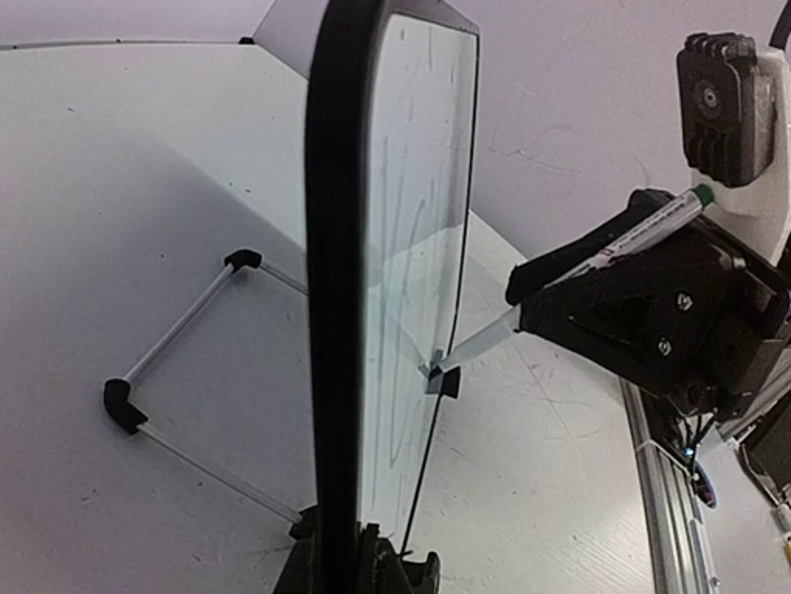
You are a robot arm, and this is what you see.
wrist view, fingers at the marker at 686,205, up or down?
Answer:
up
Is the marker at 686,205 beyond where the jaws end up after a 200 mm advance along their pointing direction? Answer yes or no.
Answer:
no
